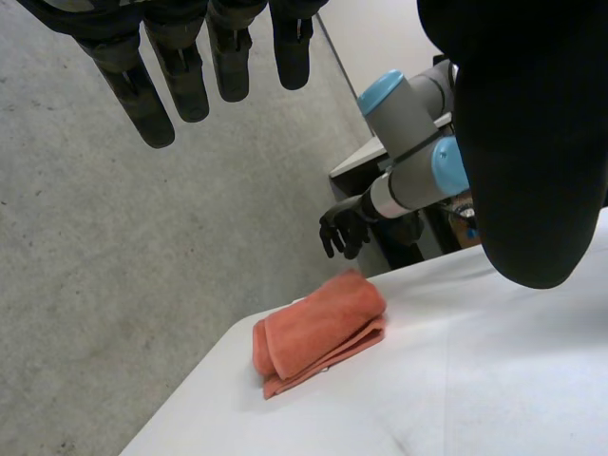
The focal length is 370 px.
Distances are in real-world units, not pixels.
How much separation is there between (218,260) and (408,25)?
6.603ft

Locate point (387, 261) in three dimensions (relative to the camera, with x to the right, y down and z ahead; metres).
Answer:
(0.436, 0.162, 1.984)

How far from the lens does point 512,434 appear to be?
0.313 metres

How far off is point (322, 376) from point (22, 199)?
56.9cm

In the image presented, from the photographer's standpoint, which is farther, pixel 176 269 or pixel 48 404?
pixel 176 269

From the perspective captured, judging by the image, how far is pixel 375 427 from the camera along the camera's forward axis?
0.392 m

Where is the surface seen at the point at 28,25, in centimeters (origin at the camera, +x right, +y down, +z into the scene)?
(-54.8, -40.8, 73.3)

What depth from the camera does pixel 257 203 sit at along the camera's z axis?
1.200m

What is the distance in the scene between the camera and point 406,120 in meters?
0.437

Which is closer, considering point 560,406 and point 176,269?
point 560,406

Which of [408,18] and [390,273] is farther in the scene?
[408,18]

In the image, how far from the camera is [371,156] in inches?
65.79

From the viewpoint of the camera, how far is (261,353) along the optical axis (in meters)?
0.580

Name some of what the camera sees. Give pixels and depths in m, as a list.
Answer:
- towel [319, 333]: 0.576 m

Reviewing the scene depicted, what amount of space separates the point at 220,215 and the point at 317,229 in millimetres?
542

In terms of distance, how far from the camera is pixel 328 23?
2.422 metres

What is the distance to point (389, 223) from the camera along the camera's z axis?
1.833 ft

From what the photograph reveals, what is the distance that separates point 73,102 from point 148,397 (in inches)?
23.98
